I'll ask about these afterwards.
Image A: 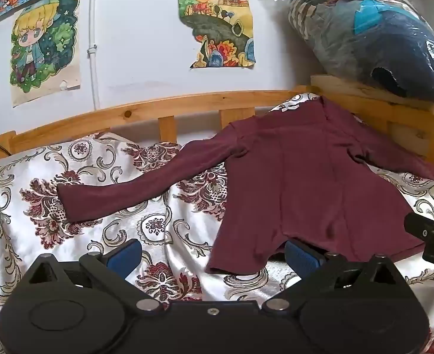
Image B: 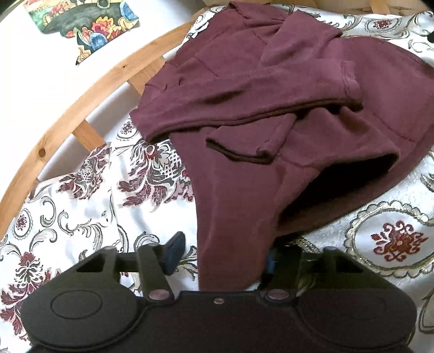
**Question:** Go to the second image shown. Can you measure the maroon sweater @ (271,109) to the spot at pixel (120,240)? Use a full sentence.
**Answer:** The actual distance between the maroon sweater @ (271,109) and the spot at pixel (120,240) is close to 22.9 cm.

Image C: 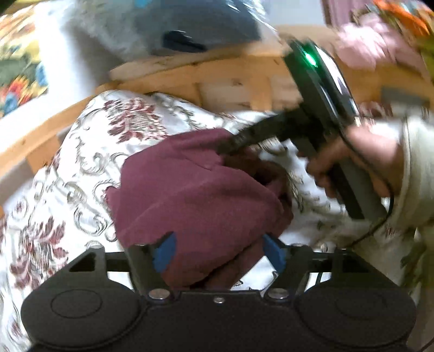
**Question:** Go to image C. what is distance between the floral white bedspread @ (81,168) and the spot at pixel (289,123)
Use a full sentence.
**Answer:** The straight-line distance between the floral white bedspread @ (81,168) and the spot at pixel (289,123) is 41.1 cm.

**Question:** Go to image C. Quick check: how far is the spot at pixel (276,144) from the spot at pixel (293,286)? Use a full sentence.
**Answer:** The distance from the spot at pixel (276,144) to the spot at pixel (293,286) is 26.4 cm.

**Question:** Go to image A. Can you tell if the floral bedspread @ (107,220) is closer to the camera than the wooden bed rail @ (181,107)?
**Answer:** yep

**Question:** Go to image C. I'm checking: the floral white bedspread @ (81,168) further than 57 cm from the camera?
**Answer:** nope

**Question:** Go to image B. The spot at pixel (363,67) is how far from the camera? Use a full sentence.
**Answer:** The spot at pixel (363,67) has a depth from the camera of 17.7 cm.

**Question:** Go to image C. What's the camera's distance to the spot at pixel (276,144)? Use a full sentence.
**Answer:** The depth of the spot at pixel (276,144) is 29.9 cm.

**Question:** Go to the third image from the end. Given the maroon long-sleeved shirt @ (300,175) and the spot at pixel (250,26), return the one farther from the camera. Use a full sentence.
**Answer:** Between the maroon long-sleeved shirt @ (300,175) and the spot at pixel (250,26), the more distant from the lens is the spot at pixel (250,26).

